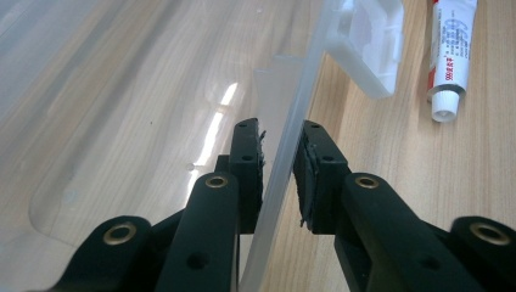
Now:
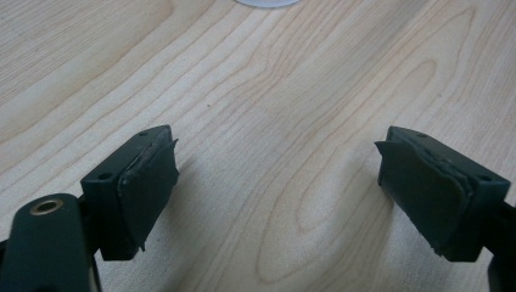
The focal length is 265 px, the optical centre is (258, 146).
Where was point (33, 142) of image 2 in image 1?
out of view
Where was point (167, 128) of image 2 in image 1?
on the gripper
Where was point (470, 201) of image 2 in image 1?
on the gripper
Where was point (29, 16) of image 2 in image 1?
out of view
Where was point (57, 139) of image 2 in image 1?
out of view
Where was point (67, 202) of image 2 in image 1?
on the gripper
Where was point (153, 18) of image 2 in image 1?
out of view
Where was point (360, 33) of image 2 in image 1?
out of view
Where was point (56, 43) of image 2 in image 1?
out of view
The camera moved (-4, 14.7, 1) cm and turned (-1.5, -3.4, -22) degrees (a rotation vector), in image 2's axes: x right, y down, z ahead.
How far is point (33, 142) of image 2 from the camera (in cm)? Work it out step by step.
In image 1: out of view, so can't triangulate
Depth by eye ≈ 10.8 cm
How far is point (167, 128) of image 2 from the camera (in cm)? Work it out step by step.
In image 1: it moves with the camera, so can't triangulate
Depth by eye ≈ 8.8 cm
